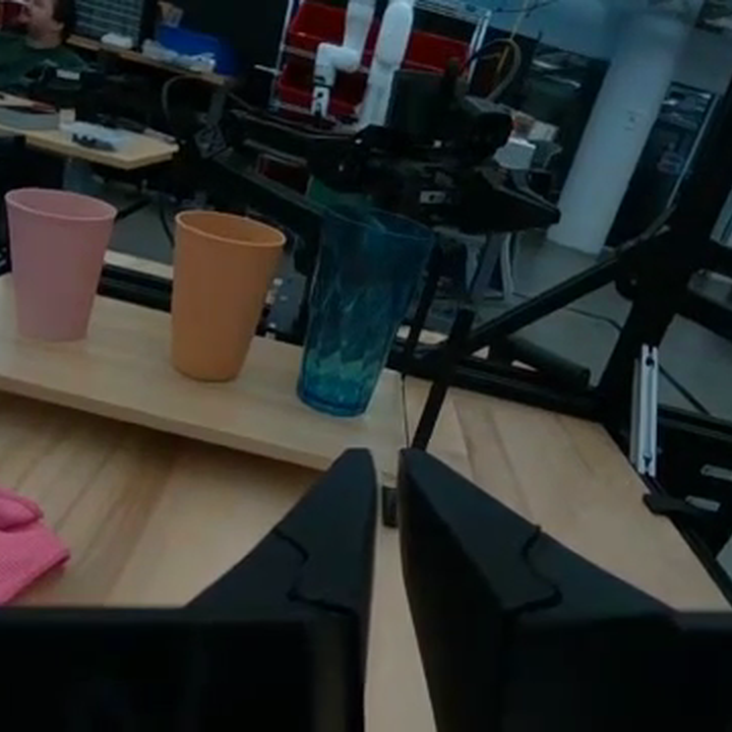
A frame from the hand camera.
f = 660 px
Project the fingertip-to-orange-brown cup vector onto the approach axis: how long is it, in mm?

381 millimetres

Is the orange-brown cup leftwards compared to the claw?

yes

